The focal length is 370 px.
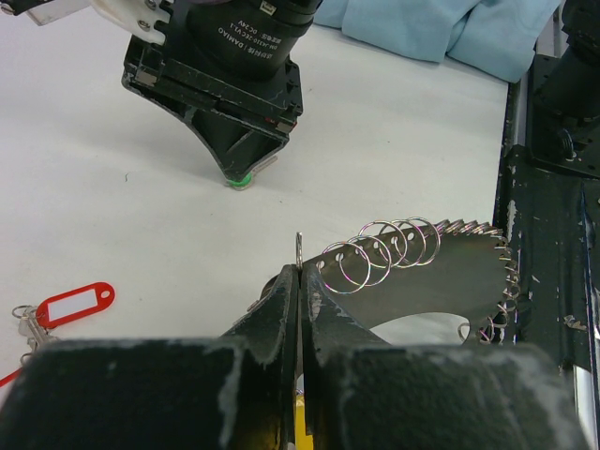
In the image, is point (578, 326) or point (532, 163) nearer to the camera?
point (578, 326)

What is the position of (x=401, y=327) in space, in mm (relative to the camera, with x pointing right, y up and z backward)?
(66, -71, -252)

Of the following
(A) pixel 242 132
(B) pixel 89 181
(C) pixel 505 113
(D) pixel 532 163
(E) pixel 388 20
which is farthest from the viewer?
(E) pixel 388 20

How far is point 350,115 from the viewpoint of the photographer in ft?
1.236

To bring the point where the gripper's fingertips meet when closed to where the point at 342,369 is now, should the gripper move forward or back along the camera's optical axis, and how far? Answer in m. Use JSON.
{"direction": "back", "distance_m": 0.117}

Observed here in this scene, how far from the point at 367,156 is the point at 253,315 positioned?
0.905ft

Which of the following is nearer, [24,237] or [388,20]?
[24,237]

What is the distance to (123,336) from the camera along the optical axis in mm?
238

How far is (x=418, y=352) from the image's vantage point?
0.108 feet

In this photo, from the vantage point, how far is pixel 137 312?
248mm

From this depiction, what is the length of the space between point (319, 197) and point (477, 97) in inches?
9.25

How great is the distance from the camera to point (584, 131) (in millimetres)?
361

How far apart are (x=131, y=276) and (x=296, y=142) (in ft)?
0.613

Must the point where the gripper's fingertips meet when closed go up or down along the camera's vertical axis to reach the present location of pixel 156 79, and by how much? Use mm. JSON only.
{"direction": "up", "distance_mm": 95}

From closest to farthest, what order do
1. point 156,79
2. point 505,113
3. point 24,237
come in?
point 156,79 → point 24,237 → point 505,113

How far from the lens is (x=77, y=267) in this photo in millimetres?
265

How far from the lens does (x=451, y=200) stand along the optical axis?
320 millimetres

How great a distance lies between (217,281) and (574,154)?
1.135ft

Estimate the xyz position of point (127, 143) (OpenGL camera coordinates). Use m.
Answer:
(-0.167, 0.075, -0.339)

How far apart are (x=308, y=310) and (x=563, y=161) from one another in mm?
352

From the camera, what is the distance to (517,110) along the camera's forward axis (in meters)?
0.394

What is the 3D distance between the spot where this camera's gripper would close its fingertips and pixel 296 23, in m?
0.126

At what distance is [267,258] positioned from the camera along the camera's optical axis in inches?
10.92

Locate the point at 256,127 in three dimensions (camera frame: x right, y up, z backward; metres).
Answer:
(-0.030, 0.059, -0.223)

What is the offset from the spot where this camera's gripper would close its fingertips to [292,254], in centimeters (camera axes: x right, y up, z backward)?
(-0.8, -0.4, -13.1)

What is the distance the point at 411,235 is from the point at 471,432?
13.8 cm

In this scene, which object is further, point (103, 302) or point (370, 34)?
point (370, 34)
